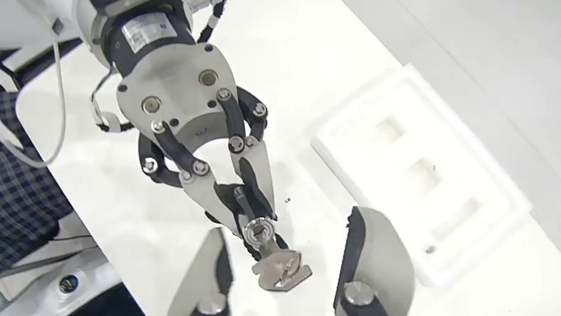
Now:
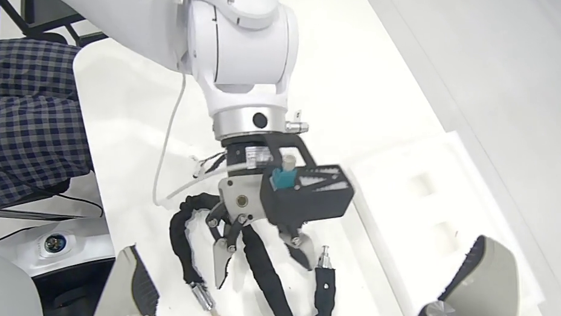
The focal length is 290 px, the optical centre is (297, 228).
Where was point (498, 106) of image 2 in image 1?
[457, 10]
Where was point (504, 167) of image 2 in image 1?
[478, 74]
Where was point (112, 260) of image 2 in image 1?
[122, 284]
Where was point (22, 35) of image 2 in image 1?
out of view
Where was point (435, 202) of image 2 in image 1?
[407, 143]
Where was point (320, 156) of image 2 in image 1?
[283, 130]
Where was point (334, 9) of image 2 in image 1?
out of view
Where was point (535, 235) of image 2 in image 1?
[524, 134]
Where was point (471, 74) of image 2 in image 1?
out of view
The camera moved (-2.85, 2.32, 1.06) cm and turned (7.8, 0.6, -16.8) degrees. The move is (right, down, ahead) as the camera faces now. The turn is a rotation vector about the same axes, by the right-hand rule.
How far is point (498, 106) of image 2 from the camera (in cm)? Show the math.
Same point in image 1: (457, 10)
Lens distortion: too large to triangulate
Estimated depth ≈ 126.5 cm
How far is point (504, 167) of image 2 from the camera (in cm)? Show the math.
Same point in image 1: (478, 74)
Lens distortion: too large to triangulate
Estimated depth ≈ 119.3 cm
